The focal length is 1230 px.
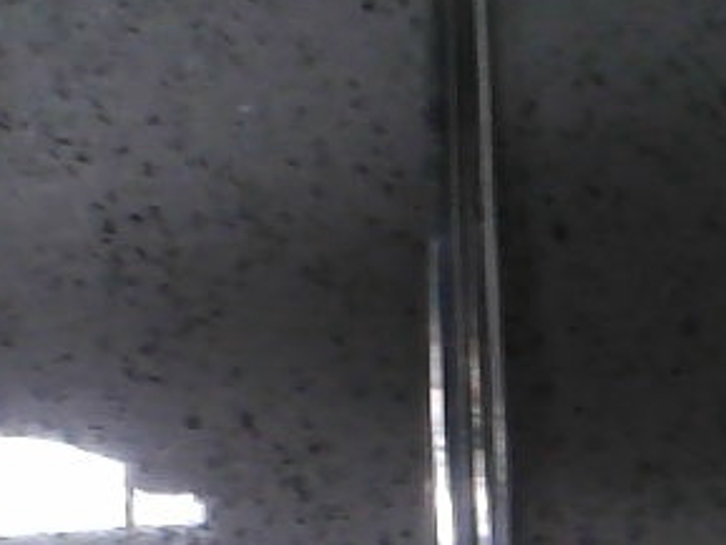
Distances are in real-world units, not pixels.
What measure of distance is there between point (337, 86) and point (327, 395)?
50 millimetres

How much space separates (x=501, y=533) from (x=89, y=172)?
0.294ft

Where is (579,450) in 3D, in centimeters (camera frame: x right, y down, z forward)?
(3.6, 3.0, 20.6)

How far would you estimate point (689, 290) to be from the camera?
20.5 centimetres

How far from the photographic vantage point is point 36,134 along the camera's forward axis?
195 millimetres

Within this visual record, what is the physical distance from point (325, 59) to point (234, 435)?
0.06 metres

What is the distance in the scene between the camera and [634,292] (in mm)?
204

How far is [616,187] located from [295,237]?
5.2cm

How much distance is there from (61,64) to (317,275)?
0.171ft

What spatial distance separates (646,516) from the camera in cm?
20.7

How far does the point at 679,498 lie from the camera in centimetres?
20.8

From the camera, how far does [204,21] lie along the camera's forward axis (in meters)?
0.20

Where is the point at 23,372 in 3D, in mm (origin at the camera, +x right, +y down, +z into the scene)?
(-55, 16, 198)

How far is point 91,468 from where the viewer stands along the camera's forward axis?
19.9cm

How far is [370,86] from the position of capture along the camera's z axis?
0.20 metres

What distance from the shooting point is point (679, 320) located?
0.673 ft

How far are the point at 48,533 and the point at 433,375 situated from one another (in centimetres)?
6.9

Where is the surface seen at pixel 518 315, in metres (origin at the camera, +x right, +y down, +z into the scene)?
(0.025, 0.007, 0.203)
